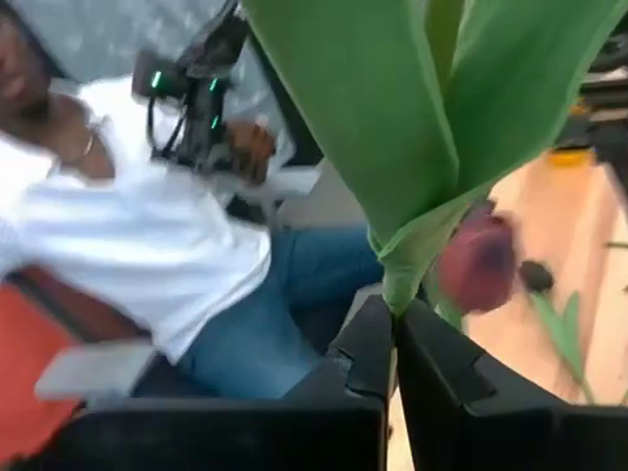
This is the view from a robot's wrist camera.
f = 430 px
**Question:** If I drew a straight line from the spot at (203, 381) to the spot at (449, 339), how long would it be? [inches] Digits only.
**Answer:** 35.9

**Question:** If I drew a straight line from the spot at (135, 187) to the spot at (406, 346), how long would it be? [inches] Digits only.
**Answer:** 34.5

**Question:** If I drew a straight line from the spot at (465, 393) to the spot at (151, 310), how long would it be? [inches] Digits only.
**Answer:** 38.3

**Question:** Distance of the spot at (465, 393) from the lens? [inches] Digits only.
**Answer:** 2.3

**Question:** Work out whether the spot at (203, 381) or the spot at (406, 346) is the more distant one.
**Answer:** spot at (203, 381)

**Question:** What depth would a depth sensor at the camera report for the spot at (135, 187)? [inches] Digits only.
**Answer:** 34.3

